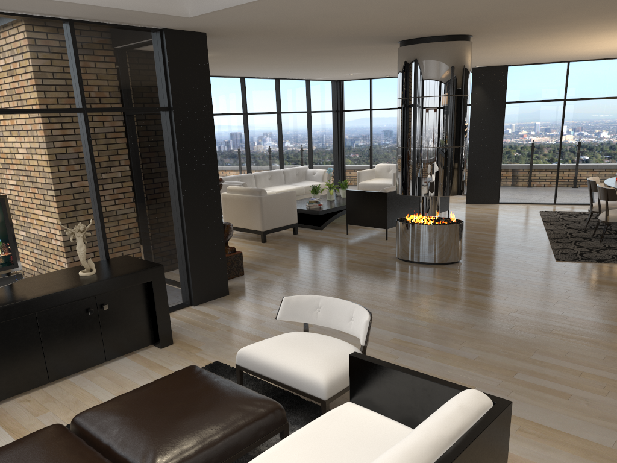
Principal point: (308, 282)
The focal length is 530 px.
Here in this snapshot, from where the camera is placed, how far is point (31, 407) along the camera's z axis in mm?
3786

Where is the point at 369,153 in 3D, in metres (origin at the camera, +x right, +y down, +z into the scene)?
(1.50, -3.19, 13.16)

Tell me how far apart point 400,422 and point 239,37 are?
15.2 ft

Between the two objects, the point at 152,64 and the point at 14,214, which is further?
the point at 152,64

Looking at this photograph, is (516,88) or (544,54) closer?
(544,54)

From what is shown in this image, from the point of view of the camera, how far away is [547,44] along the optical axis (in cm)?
736

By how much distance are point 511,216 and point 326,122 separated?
17.0 feet

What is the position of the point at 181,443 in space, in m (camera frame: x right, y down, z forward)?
(-0.59, 0.75, 2.48)

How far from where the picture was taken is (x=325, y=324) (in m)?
3.77

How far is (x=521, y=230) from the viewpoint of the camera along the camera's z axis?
8.70m

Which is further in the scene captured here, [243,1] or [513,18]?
[513,18]

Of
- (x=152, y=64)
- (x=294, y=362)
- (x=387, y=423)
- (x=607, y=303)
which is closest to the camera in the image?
(x=387, y=423)

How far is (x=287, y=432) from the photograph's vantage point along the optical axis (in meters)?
2.89

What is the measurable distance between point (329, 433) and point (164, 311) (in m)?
2.62

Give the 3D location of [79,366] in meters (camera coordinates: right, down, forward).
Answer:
(-1.82, 0.66, 4.22)

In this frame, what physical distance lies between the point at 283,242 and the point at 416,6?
463cm

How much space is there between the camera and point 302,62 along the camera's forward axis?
842 cm

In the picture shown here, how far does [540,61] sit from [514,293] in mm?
6439

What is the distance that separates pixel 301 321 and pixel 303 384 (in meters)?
0.73

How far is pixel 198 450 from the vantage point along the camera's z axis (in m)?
2.47

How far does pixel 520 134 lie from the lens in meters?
10.8

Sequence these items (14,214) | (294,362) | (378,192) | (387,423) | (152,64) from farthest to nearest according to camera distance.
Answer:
(378,192) → (152,64) → (14,214) → (294,362) → (387,423)

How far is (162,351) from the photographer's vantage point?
15.2 feet
